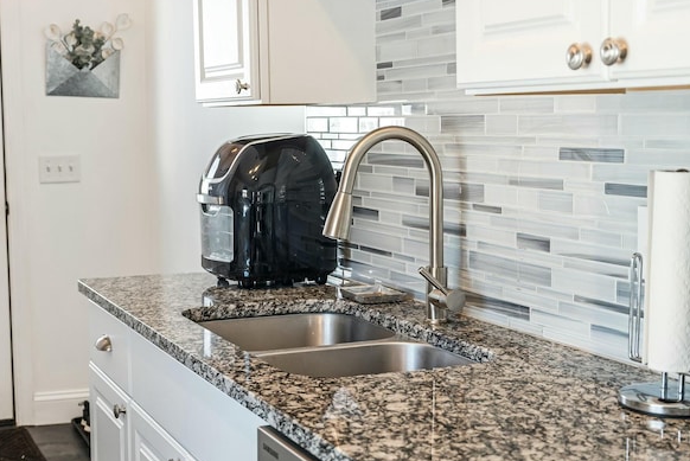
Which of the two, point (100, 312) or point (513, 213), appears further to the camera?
point (100, 312)

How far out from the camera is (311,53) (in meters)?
2.53

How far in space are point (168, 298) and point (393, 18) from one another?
2.89ft

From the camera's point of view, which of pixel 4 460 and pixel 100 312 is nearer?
pixel 100 312

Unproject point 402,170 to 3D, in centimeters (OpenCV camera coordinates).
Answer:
(14, -15, 248)

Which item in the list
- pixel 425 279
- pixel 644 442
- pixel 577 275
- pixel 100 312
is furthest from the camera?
pixel 100 312

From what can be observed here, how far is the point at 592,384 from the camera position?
161 cm

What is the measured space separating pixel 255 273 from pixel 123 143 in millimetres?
1990

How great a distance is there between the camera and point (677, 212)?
1402 mm

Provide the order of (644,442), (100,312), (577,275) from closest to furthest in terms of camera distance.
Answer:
(644,442), (577,275), (100,312)

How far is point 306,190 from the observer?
8.73 feet

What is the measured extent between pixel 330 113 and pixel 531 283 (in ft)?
3.33

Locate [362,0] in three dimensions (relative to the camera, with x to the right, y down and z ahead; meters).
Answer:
(0.04, -0.59, 2.57)

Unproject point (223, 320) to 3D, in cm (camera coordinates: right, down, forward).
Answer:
(-29, 21, 236)

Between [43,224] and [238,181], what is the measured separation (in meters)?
1.93

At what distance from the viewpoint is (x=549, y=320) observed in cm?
196

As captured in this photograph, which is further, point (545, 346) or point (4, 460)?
point (4, 460)

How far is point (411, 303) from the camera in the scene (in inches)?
92.9

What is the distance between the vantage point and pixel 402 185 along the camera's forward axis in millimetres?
2487

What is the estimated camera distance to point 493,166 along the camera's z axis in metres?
2.11

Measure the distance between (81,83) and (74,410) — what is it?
1.40 m

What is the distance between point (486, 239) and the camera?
2.16 metres

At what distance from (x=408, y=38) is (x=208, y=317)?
0.81m
